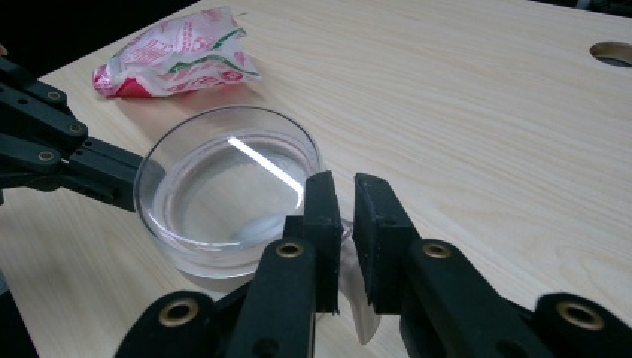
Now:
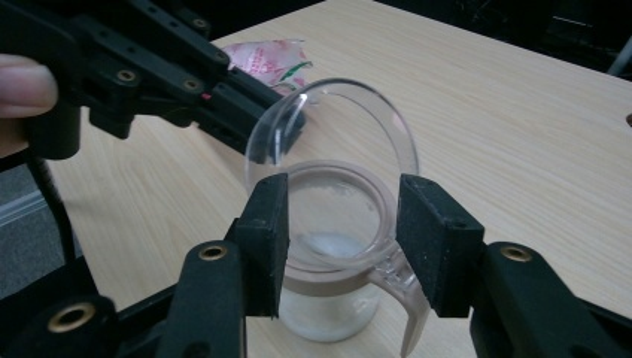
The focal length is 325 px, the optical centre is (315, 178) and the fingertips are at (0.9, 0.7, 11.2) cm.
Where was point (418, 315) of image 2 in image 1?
[361, 305]
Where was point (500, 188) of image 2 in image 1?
[464, 141]
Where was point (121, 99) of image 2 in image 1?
out of view
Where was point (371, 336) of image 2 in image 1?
[333, 323]
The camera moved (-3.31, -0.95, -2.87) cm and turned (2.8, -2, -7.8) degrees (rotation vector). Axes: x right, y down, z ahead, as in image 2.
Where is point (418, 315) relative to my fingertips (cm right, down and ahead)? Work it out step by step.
Match in image 1: (361, 305)
Lens distortion: small
Without the rotation = (361, 305) rotated by (-2.8, 2, 7.8) degrees = (354, 330)
Parallax in x = 354 - 418 = -64 px
Pixels from centre = 354 - 315 = 39 px
Depth = (focal length · move right - pixels from centre · move ahead) / parallax = (325 · (-3.31) - 39 · (-2.87)) / (-64) = (-1075.75 - (-111.93)) / (-64) = -963.82 / (-64) = 15.1 cm
Right of the camera = (x - centre x) · depth / focal length = (418 - 315) · 15.1 / 325 = 4.8 cm
Down from the camera = (y - centre y) · depth / focal length = (315 - 178) · 15.1 / 325 = 6.4 cm
Offset = (right, down, depth) - fingertips = (4.8, 6.4, 15.1) - (0.9, 0.7, 11.2) = (3.9, 5.7, 3.9) cm
Would the fingertips close on that exact spot? no
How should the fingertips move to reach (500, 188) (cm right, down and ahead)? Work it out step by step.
Match in image 1: (464, 141)
Lens distortion: small
Without the rotation = (464, 141) rotated by (-2.8, 2, 7.8) degrees = (480, 178)
Parallax in x = 480 - 500 = -20 px
Pixels from centre = 480 - 315 = 165 px
Depth = (focal length · move right - pixels from centre · move ahead) / parallax = (325 · (-3.31) - 165 · (-2.87)) / (-20) = (-1075.75 - (-473.55)) / (-20) = -602.2 / (-20) = 30.1 cm
Right of the camera ≈ 17.3 cm
Down from the camera ≈ 0.9 cm
Offset = (right, down, depth) - fingertips = (17.3, 0.9, 30.1) - (0.9, 0.7, 11.2) = (16.4, 0.2, 18.9) cm
Would the fingertips close on that exact spot? no
